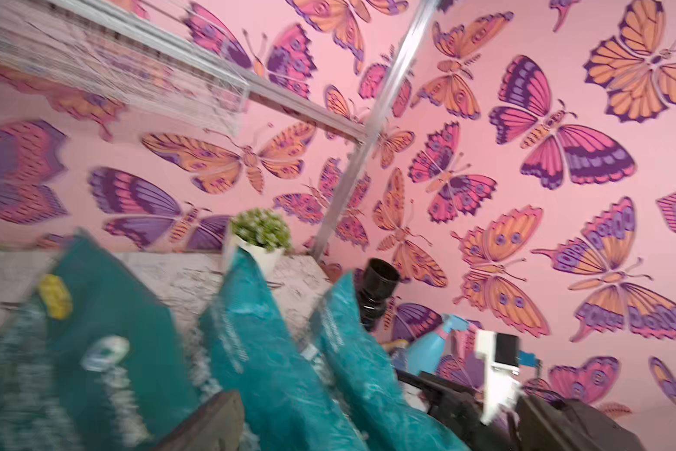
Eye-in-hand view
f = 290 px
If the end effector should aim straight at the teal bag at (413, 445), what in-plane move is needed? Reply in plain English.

You point straight at the teal bag at (413, 445) after moving 27 millimeters right and 145 millimeters down.

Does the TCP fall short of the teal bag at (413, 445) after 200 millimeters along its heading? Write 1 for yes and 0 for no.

0

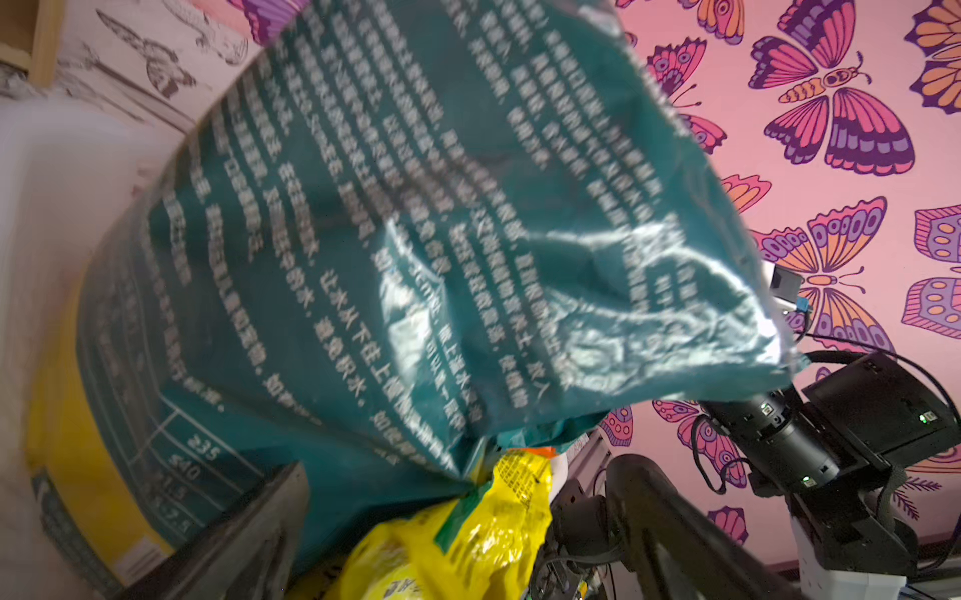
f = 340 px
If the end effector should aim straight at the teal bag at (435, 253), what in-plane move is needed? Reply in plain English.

You point straight at the teal bag after moving 8 millimeters left and 58 millimeters up.

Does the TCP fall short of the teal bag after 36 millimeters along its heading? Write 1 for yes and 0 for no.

0

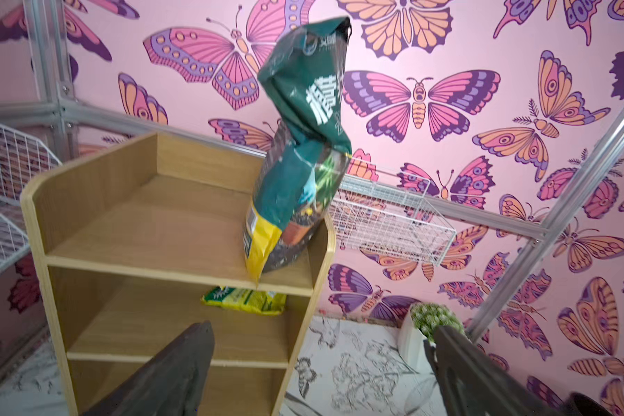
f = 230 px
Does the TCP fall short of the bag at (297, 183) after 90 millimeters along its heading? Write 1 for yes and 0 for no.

1

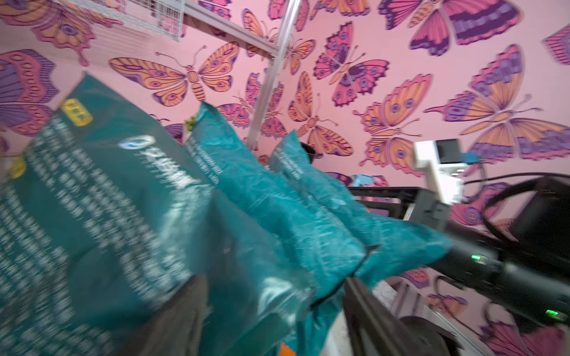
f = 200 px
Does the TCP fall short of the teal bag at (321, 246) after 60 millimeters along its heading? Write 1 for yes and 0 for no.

0

